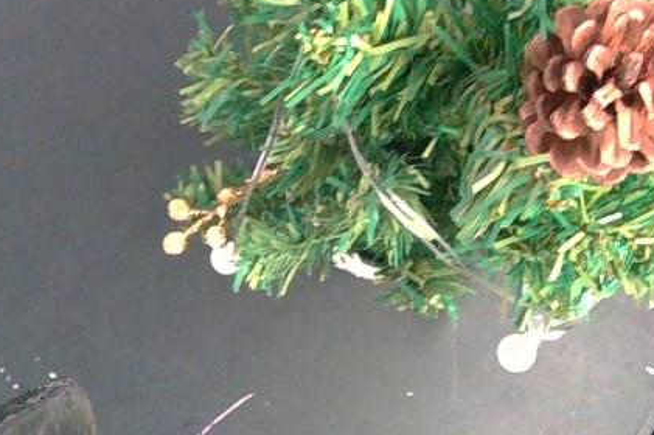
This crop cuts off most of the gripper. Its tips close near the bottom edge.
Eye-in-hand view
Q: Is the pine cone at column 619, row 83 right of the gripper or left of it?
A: right
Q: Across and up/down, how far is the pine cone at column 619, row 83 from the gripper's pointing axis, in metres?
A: right: 0.051, then up: 0.038
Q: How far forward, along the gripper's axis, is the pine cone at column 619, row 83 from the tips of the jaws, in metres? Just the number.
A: 0.059
